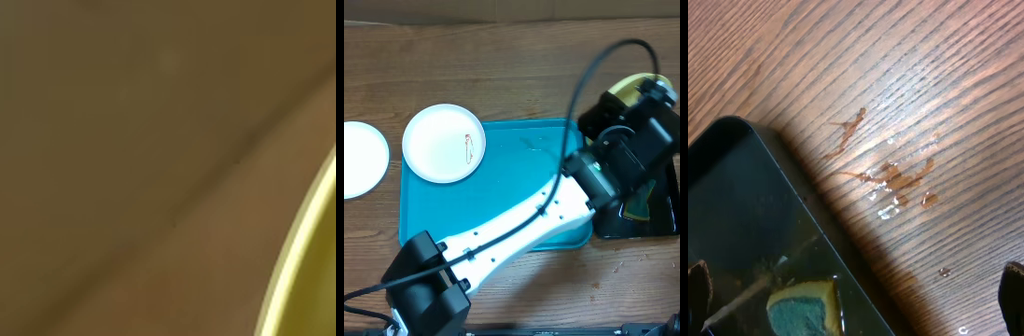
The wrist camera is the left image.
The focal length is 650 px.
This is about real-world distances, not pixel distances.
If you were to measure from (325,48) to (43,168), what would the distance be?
239 millimetres

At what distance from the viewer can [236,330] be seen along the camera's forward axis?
460 mm

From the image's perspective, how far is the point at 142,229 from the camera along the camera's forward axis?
58.6 cm

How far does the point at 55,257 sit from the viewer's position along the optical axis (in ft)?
1.923

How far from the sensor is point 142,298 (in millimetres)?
553

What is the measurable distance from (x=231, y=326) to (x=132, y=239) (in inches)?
6.21

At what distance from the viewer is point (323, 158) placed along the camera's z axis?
0.483m

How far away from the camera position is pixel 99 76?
0.476 meters

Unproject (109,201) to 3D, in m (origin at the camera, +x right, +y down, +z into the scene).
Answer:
(-0.048, 0.028, 0.555)

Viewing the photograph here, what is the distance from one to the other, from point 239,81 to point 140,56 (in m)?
0.082

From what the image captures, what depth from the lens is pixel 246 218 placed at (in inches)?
20.09

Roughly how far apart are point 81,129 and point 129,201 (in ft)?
0.290

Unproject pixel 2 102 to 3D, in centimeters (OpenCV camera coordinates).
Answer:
(-11.3, -4.5, 47.1)

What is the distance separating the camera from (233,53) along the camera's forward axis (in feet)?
1.608

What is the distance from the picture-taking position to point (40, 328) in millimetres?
640

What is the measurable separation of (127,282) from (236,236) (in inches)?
4.95

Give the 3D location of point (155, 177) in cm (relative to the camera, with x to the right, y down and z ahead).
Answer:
(-0.9, 0.8, 55.0)
